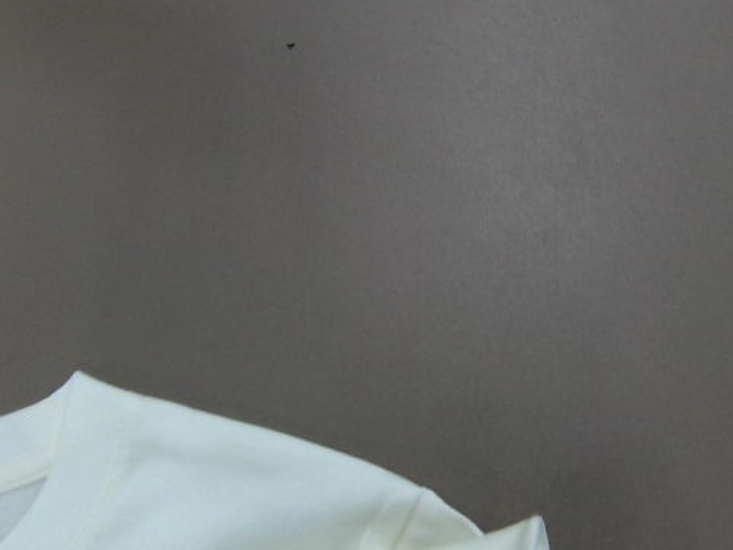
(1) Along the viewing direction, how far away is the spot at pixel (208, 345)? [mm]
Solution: 265 millimeters
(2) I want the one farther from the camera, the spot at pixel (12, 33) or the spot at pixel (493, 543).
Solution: the spot at pixel (12, 33)
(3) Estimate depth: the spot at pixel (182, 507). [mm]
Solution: 246 millimeters
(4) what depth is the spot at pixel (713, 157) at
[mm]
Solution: 271 millimeters
